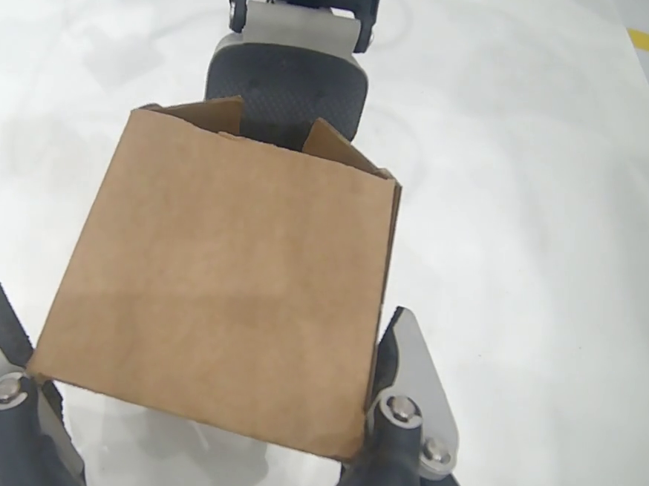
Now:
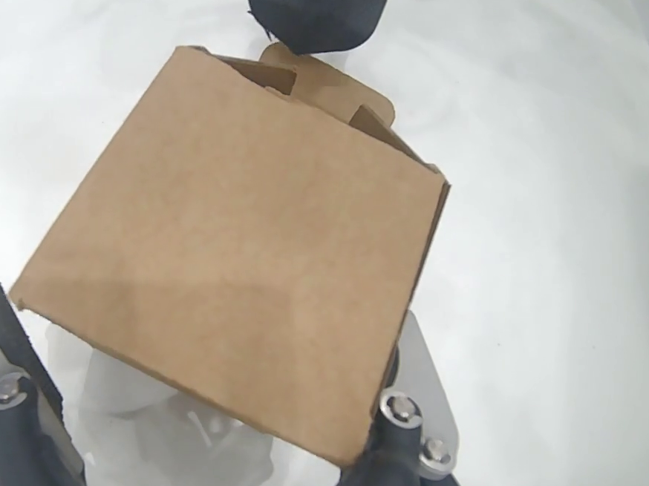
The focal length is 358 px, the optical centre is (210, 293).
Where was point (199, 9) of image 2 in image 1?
[160, 47]
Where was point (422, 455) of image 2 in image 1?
on the gripper
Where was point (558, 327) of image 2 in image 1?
[541, 323]
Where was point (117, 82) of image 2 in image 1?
[88, 130]
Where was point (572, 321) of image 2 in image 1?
[555, 315]
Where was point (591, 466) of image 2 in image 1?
[585, 459]
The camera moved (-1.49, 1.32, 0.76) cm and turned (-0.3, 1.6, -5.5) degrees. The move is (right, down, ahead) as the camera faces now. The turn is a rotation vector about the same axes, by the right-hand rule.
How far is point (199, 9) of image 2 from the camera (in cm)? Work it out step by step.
Match in image 1: (160, 47)
Lens distortion: too large to triangulate
Estimated depth ≈ 20.3 cm
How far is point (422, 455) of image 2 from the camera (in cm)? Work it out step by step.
Match in image 1: it moves with the camera, so can't triangulate
Estimated depth ≈ 7.7 cm
